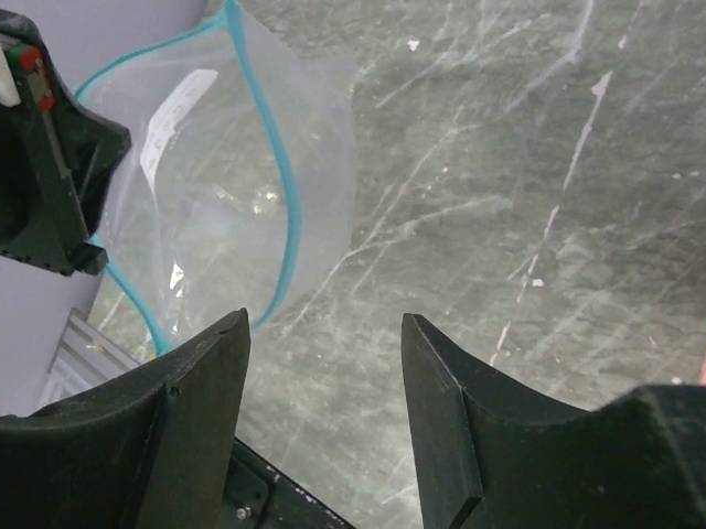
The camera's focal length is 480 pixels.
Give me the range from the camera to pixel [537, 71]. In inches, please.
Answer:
15.9 inches or so.
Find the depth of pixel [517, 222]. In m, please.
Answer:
I'd estimate 0.393 meters.
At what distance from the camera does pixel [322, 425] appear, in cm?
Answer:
44.7 centimeters, roughly.
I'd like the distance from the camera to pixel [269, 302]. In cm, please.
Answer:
49.6 centimeters or so.
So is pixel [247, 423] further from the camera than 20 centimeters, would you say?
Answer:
Yes.
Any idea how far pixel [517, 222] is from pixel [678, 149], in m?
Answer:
It comes to 0.121 meters.
